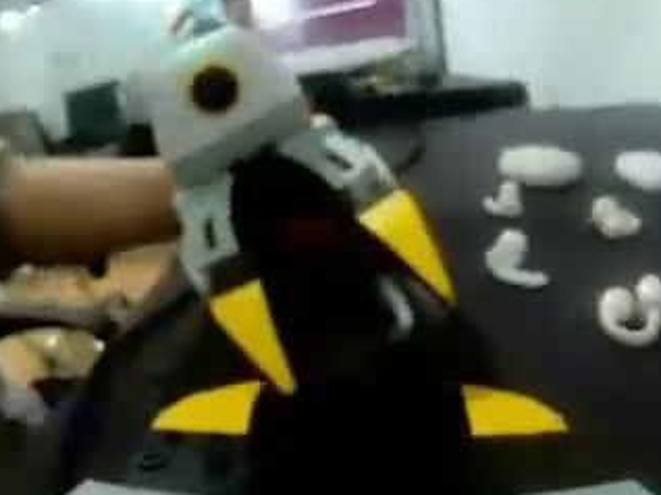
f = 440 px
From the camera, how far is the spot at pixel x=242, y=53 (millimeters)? about 185 millimeters
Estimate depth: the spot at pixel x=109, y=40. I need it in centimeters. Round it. about 251 centimeters
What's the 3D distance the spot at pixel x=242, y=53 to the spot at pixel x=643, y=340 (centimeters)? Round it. about 20 centimeters
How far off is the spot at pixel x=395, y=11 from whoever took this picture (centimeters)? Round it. about 67 centimeters
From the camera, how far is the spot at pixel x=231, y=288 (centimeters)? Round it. about 16 centimeters
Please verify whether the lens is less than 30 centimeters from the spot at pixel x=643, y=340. yes
